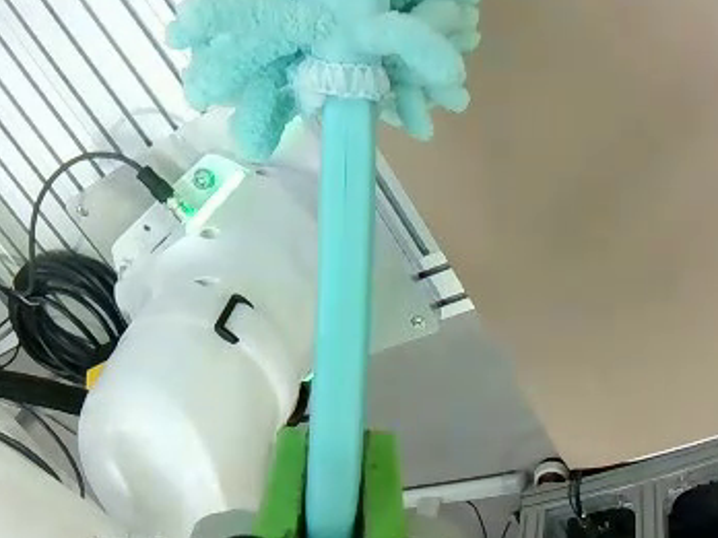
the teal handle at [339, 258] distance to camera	134 mm
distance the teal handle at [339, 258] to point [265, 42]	42 mm
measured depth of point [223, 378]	397 mm
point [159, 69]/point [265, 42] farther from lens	Point [159, 69]
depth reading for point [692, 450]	1461 mm
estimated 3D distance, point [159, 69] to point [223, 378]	251 mm
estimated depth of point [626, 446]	442 mm
